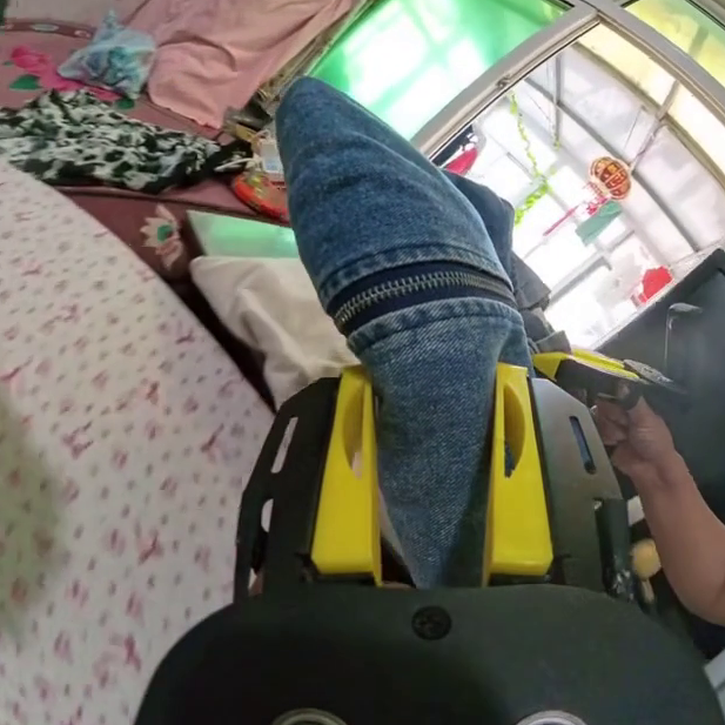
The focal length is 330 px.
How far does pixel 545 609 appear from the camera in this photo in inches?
1.60

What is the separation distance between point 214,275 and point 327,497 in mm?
383

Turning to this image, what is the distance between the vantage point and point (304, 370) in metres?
0.383

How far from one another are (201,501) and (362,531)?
11.70 inches

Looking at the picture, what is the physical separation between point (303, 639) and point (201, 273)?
42.7 cm

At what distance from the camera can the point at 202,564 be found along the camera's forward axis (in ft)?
0.840

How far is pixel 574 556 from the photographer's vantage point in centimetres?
5.2

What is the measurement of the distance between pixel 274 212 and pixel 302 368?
70.4 cm

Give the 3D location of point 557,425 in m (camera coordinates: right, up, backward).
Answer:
(0.055, -0.018, -0.082)

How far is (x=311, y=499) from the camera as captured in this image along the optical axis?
76 mm

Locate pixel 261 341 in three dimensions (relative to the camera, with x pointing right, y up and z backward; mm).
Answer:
(-116, 24, -375)

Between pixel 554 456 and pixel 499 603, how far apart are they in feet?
0.145

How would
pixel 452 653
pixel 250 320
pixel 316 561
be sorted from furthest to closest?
1. pixel 250 320
2. pixel 316 561
3. pixel 452 653

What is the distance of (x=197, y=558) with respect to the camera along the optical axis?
0.844 feet

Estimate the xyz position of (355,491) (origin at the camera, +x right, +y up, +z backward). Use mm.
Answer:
(-2, -31, -76)

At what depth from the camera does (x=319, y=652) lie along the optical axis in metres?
0.042

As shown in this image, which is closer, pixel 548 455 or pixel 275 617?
pixel 275 617

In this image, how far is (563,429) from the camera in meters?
0.081

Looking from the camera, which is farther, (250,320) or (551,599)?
(250,320)

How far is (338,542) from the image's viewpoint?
0.066 metres

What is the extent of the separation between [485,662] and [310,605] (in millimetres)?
31

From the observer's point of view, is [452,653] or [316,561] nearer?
[452,653]

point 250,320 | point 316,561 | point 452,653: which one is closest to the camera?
point 452,653
